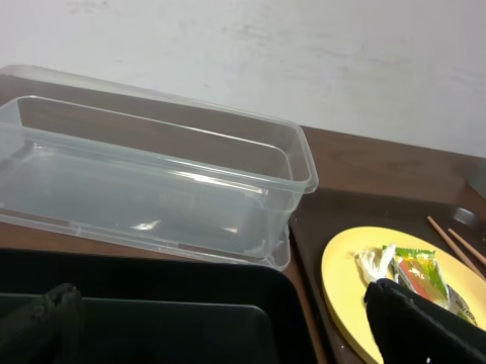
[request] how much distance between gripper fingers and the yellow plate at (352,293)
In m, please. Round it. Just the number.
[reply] 0.26
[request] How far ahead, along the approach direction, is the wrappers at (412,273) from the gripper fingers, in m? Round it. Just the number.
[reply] 0.19
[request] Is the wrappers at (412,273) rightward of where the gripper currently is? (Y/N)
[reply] Y
